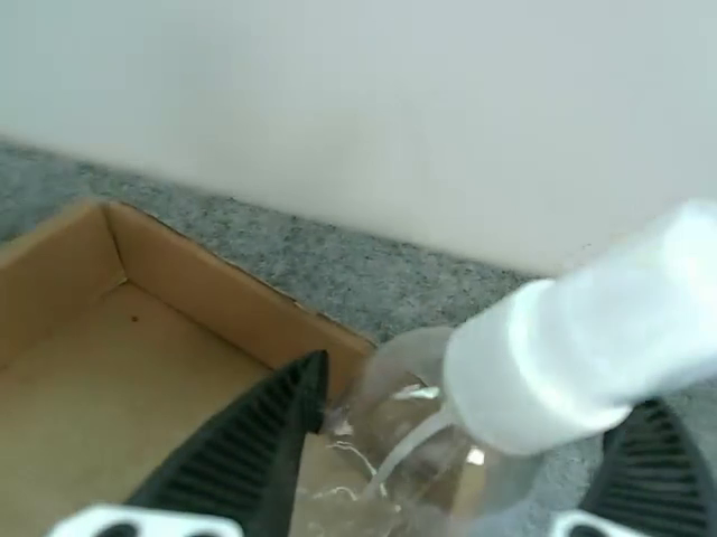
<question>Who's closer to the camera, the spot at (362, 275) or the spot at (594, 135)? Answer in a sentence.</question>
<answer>Of the spot at (362, 275) and the spot at (594, 135), nearest the camera position is the spot at (594, 135).</answer>
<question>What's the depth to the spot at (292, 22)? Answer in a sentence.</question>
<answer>By my estimate, the spot at (292, 22) is 182 millimetres from the camera.</answer>
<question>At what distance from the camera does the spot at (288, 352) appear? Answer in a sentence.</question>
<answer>In camera coordinates, the spot at (288, 352) has a depth of 183 millimetres.</answer>
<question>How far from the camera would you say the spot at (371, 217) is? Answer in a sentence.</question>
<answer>The depth of the spot at (371, 217) is 249 millimetres.</answer>
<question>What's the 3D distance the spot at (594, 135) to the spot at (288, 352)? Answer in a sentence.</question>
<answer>Between the spot at (594, 135) and the spot at (288, 352), the distance is 144 millimetres.</answer>
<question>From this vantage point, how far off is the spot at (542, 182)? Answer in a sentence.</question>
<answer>The spot at (542, 182) lies at roughly 218 millimetres from the camera.</answer>
